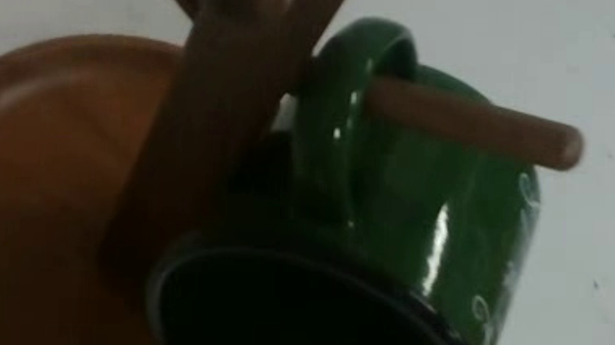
how long the low peg in real life
Use m. A rough figure will do. Reply in plain English.

Looks like 0.05m.

In this picture, how far from the camera is the low peg (m)? A rough figure will do. Reply in plain English.

The low peg sits about 0.20m away.

